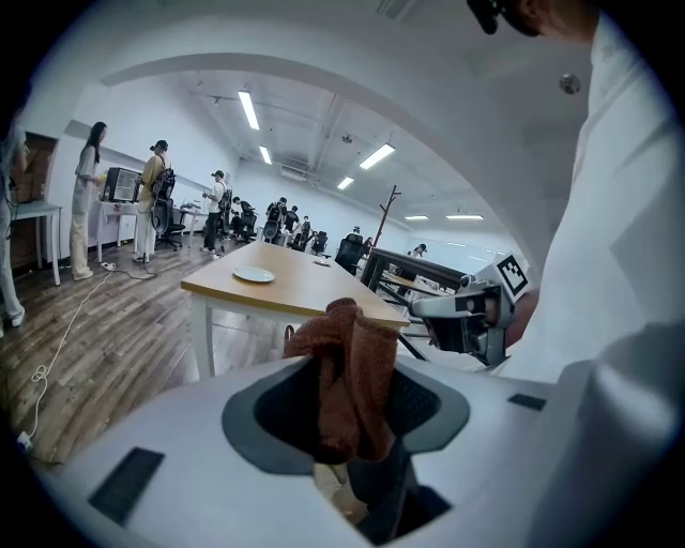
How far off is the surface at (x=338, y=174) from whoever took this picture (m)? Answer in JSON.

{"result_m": 4.79}

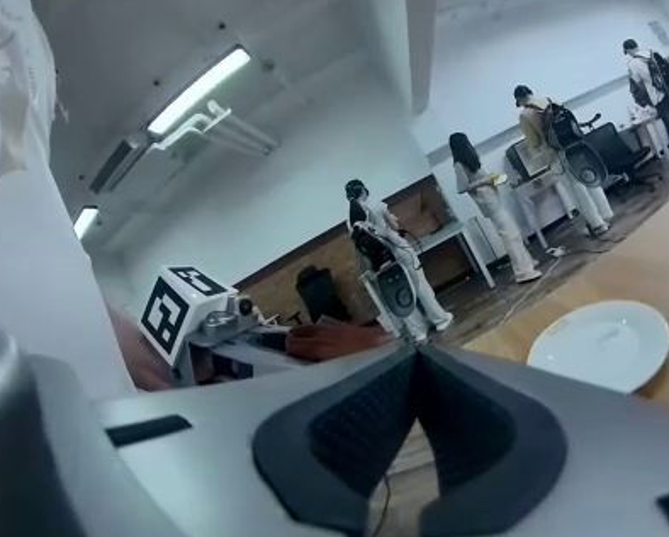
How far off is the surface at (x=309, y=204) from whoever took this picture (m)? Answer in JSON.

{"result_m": 2.98}

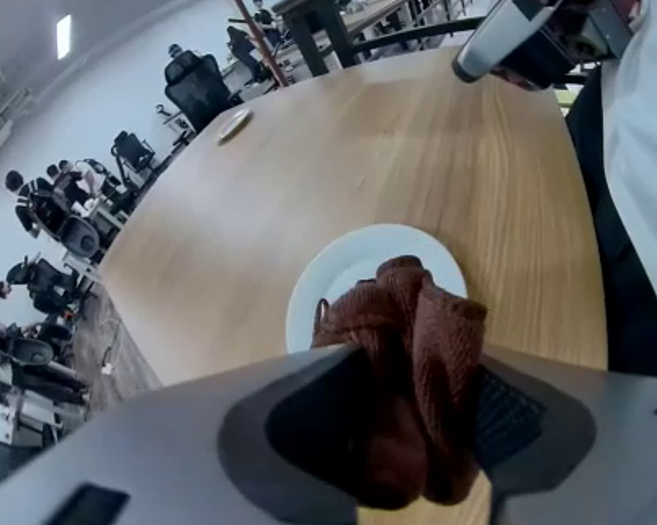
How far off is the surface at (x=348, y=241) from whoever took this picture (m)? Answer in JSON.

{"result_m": 0.22}

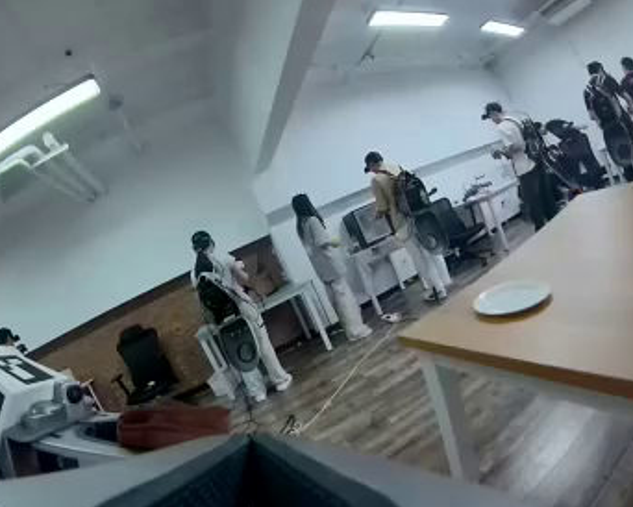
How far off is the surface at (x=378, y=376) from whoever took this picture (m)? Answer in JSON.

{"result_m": 1.86}

